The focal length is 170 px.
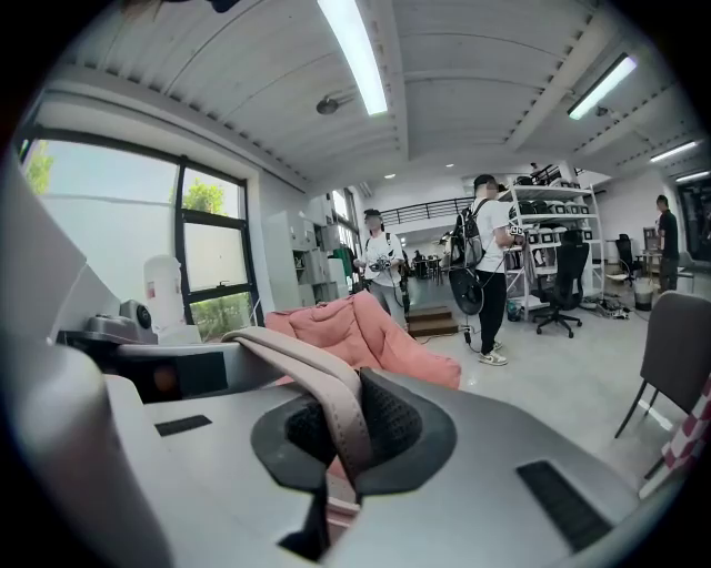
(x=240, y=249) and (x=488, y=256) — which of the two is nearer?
(x=488, y=256)

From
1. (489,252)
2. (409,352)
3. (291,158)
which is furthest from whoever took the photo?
(291,158)

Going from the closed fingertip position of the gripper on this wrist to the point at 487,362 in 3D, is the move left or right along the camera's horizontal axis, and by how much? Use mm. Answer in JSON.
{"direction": "right", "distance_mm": 1226}

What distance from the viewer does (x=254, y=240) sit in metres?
2.002

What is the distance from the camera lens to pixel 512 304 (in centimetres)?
197.9

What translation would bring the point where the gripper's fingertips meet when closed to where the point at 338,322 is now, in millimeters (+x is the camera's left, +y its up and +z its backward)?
(115, -144, -827)

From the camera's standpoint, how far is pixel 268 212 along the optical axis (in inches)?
81.65

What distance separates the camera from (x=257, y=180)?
6.192ft

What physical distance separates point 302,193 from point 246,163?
1.383 meters

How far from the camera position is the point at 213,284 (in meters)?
1.554

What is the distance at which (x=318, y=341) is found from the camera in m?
0.861

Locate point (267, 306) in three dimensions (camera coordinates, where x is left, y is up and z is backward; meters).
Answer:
(1.240, -0.260, -2.084)

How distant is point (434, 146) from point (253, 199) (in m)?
2.982

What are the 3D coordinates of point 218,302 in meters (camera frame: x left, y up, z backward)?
(1.628, -0.172, -1.604)

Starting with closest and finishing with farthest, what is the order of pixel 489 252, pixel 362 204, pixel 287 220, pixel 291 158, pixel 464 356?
1. pixel 489 252
2. pixel 464 356
3. pixel 287 220
4. pixel 291 158
5. pixel 362 204

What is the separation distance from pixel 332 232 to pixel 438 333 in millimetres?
2191

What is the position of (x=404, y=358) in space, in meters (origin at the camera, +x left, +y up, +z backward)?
(-0.207, -0.332, -0.734)

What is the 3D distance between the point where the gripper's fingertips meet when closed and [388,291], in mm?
1744

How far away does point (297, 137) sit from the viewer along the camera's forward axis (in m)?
1.735

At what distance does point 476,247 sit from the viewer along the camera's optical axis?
1163mm

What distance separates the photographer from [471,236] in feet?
3.852

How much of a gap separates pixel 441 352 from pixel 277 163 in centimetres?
344.9

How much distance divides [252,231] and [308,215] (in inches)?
53.28

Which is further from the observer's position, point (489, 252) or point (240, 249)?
point (240, 249)

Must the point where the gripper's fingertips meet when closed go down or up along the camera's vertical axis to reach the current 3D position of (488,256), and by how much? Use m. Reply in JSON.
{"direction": "up", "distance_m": 0.290}

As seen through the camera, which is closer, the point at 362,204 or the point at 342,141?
the point at 342,141

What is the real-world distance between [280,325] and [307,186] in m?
3.150
